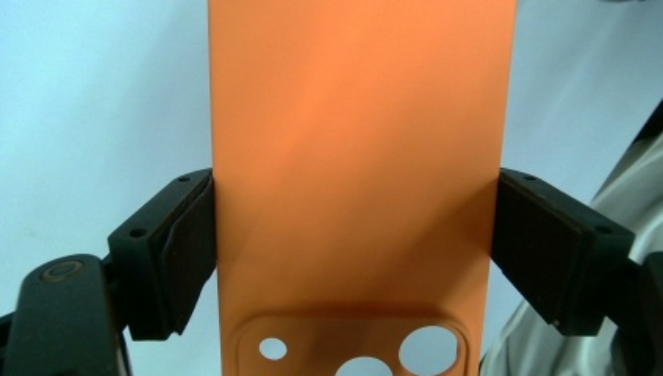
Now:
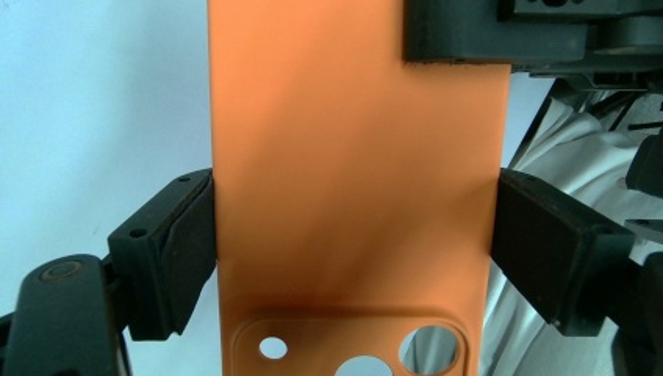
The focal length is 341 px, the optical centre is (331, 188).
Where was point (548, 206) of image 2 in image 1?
on the gripper
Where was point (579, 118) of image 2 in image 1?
out of view
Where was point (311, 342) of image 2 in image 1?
moved
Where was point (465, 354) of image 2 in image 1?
moved
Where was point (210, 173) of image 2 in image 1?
on the gripper
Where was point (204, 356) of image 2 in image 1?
hidden
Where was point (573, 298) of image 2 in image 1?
on the gripper
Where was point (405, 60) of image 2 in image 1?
moved
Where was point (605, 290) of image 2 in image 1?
on the gripper
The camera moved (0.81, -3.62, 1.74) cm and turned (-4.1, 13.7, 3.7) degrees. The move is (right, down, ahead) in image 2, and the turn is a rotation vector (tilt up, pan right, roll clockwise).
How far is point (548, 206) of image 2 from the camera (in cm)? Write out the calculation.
In image 1: it moves with the camera, so can't triangulate
Estimated depth ≈ 6.7 cm
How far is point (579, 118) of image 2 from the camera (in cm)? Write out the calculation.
In image 1: out of view, so can't triangulate
Estimated depth ≈ 34.2 cm
